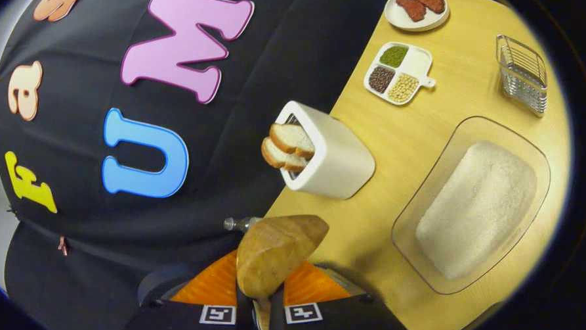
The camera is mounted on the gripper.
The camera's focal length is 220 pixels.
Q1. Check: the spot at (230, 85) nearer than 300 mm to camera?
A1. no

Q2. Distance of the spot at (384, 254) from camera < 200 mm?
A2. no

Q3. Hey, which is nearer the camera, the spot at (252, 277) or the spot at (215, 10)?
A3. the spot at (252, 277)

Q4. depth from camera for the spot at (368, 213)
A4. 418 mm

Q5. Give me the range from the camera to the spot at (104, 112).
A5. 404 mm

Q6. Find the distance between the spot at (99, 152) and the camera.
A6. 443 mm

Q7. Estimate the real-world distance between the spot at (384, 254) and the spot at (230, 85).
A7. 596 mm

